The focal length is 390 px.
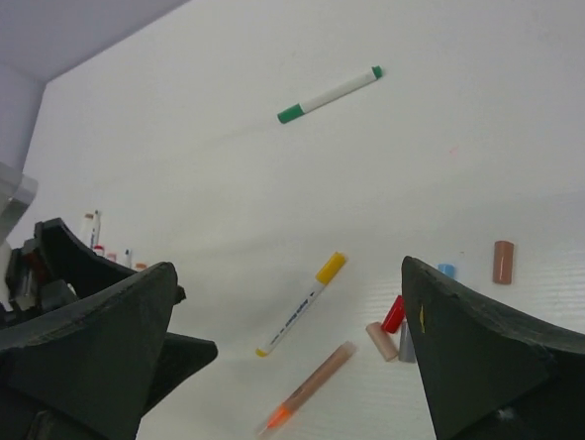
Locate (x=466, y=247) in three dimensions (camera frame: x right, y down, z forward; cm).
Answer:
(13.6, 2.1, 30.1)

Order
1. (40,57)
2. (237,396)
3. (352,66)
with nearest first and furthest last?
(237,396) < (352,66) < (40,57)

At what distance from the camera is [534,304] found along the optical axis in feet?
0.871

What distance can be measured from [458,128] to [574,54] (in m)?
0.099

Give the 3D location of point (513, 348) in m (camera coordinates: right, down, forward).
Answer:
(0.041, 0.024, 0.070)

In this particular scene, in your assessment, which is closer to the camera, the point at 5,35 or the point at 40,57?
the point at 5,35

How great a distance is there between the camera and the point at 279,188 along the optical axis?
0.419m

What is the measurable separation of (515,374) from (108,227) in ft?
1.927

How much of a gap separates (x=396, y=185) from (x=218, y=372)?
252 mm

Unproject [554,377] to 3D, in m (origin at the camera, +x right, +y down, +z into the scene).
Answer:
(0.040, 0.024, 0.059)

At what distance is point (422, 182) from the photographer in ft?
1.100

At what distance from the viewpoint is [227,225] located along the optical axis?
0.444 metres

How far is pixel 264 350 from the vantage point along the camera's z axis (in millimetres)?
369

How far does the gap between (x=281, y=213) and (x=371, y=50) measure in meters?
0.195

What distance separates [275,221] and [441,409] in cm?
31.2

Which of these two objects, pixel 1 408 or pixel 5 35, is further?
pixel 5 35

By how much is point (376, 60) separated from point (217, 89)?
22.7cm

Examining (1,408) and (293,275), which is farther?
(293,275)

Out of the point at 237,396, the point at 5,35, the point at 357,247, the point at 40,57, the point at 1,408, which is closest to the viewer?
the point at 1,408

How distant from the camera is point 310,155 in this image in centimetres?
40.9

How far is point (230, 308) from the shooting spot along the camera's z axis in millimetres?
408

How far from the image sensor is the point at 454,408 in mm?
98

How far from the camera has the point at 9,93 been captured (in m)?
0.812
